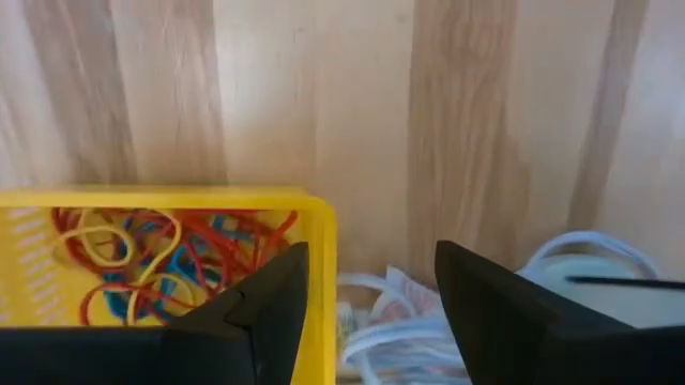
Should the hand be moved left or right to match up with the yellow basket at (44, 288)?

Left

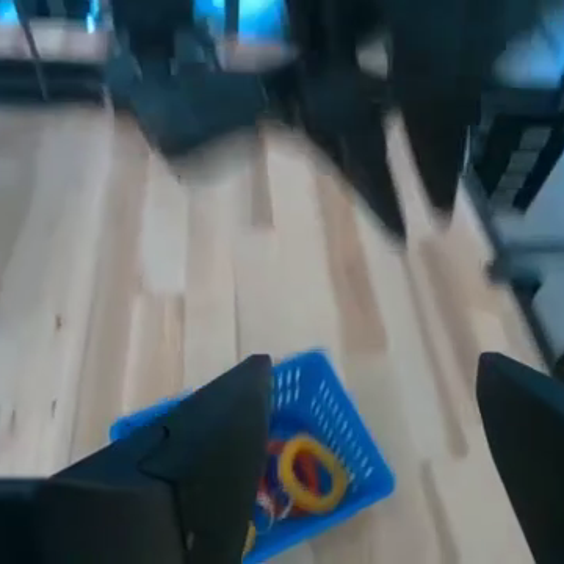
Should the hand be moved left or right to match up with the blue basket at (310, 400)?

Left

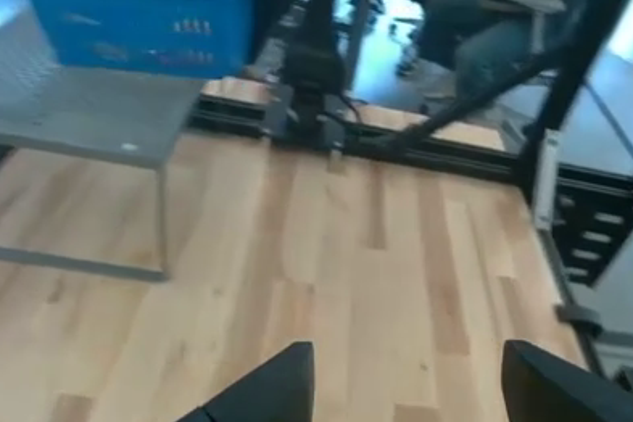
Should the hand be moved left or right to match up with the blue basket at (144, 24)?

Left

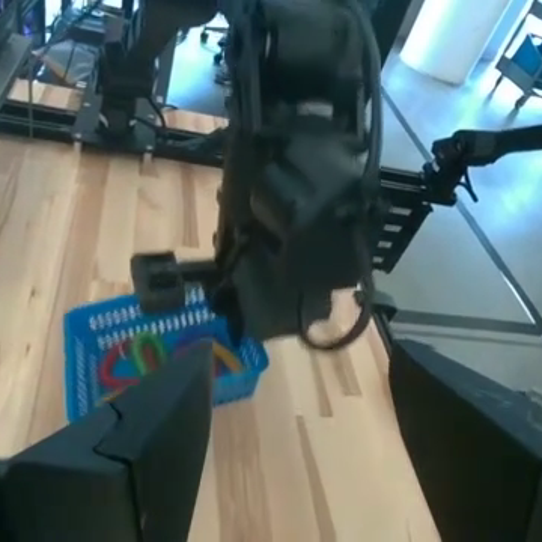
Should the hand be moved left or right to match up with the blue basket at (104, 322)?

Left

